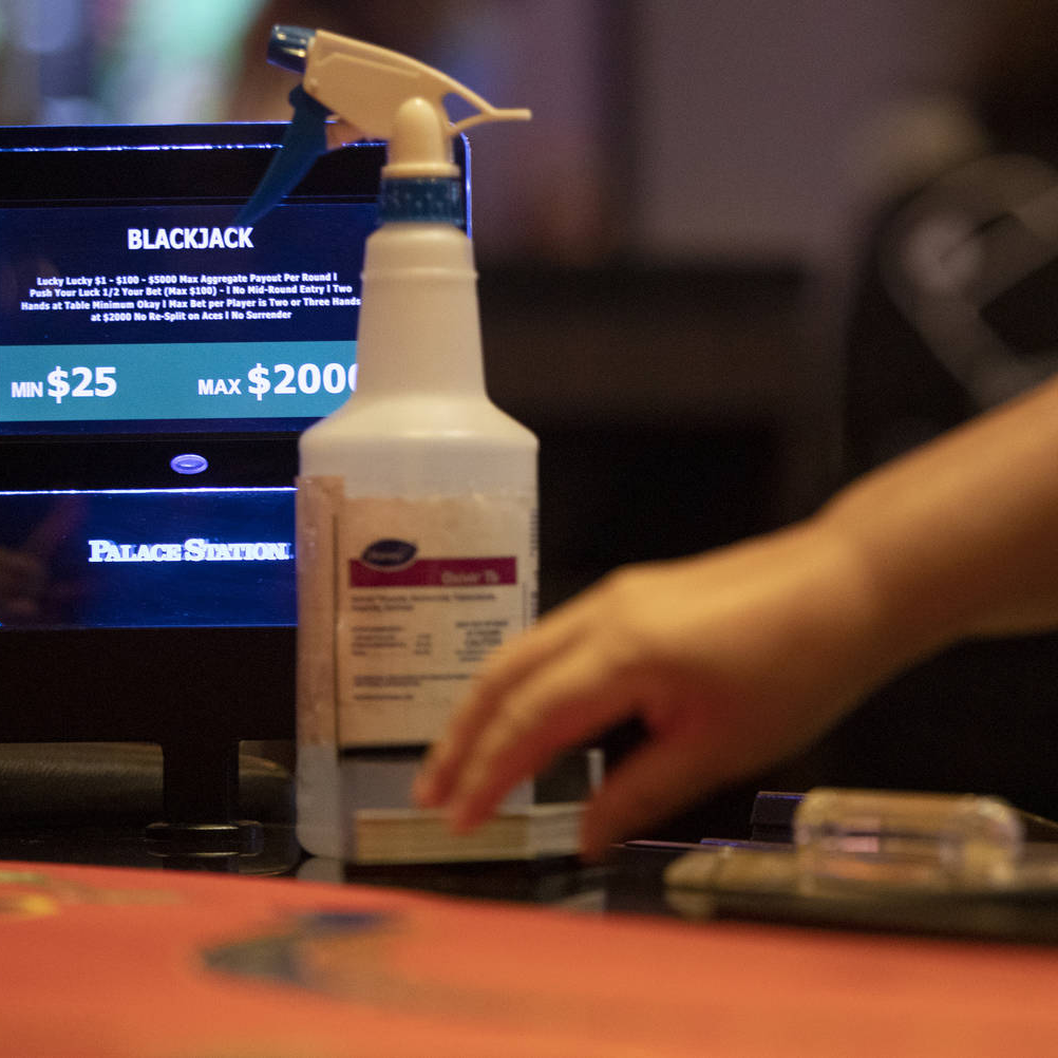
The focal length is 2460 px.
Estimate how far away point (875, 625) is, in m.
0.75
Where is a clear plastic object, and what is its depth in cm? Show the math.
Position in the image: (906, 842)
Endpoints: (794, 836), (1022, 844)
Apparent size = sqrt((1022 - 794)^2 + (844 - 836)^2) = 228 px
True size: about 7.1 cm
Depth = focal length * true size / apparent size = 2460 * 7.1 / 228 = 76.6 cm
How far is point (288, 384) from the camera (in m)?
1.01
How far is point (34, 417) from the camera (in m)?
1.01
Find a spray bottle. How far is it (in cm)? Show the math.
Position in the image: (397, 457)
Endpoints: (391, 52), (403, 856)
Apparent size = sqrt((403 - 391)^2 + (856 - 52)^2) = 804 px
True size: about 27.4 cm
Depth = focal length * true size / apparent size = 2460 * 27.4 / 804 = 83.8 cm
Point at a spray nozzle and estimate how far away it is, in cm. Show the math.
Position in the image: (367, 114)
Endpoints: (289, 99), (525, 119)
Apparent size = sqrt((525 - 289)^2 + (119 - 99)^2) = 237 px
True size: about 8.6 cm
Depth = focal length * true size / apparent size = 2460 * 8.6 / 237 = 89.3 cm
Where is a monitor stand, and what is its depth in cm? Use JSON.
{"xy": [148, 709], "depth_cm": 95.7}
